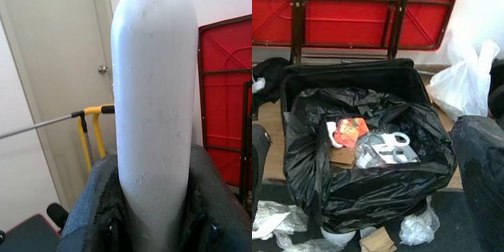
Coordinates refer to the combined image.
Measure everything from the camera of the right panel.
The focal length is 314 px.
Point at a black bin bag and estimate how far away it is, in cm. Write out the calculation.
Pixel: (363, 152)
Endpoints: (361, 64), (374, 225)
Span in pixels = √((374 - 361)² + (225 - 64)²) = 162 px
Real span ≈ 48.1 cm
Depth = focal length · real span / span in pixels = 314 · 48.1 / 162 = 93.2 cm
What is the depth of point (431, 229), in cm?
87.7
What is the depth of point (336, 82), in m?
1.03
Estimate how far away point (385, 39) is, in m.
1.27
